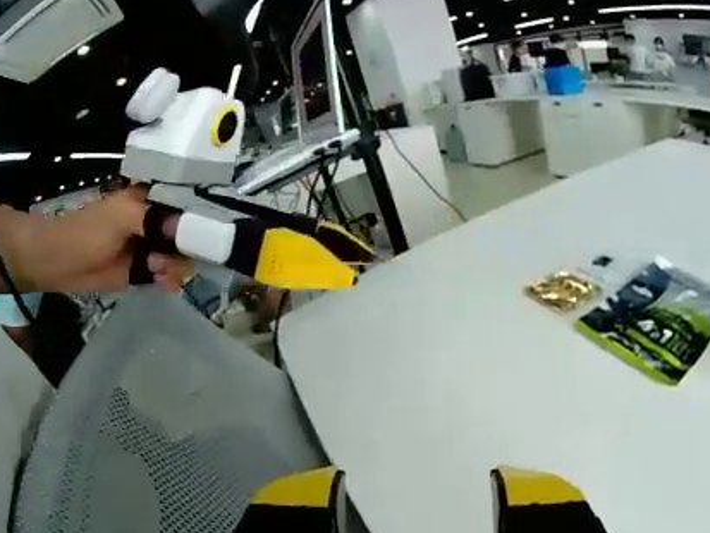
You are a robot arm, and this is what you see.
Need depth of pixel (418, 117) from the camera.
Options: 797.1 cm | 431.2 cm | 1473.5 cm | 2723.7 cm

431.2 cm

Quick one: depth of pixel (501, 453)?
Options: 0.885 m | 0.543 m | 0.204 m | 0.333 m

0.204 m

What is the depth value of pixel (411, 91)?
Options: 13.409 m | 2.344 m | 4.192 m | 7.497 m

4.192 m

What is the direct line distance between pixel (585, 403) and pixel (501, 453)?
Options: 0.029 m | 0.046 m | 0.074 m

0.074 m

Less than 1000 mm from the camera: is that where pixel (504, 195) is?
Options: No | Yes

No

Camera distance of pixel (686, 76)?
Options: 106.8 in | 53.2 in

106.8 in

